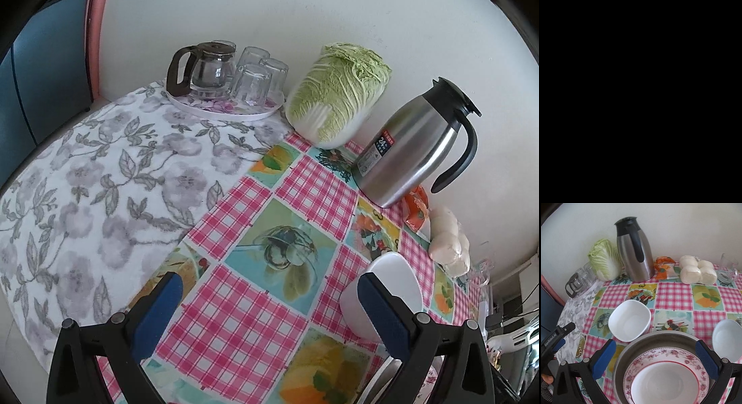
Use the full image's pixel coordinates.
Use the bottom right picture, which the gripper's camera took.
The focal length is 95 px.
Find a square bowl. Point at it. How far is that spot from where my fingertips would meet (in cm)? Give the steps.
Where the fingertips would meet: at (655, 338), depth ≈ 12.9 cm
Square bowl: at (629, 320), depth ≈ 29.6 cm
Ahead = object depth - fingertip depth = 29.6 - 12.9 = 16.7 cm
Right of the fingertips ≈ -8.1 cm
Down from the fingertips ≈ -0.9 cm
Straight-line distance = √(ahead² + right² + down²) = √(16.7² + (-8.1)² + (-0.9)²) = 18.6 cm
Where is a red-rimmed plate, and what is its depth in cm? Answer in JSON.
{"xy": [665, 383], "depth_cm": 17.0}
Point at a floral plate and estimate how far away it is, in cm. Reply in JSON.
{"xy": [668, 352], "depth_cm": 18.8}
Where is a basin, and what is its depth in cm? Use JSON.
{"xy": [628, 351], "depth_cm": 19.1}
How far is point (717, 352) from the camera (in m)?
0.19
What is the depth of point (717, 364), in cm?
5.7
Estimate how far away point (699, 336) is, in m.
0.24
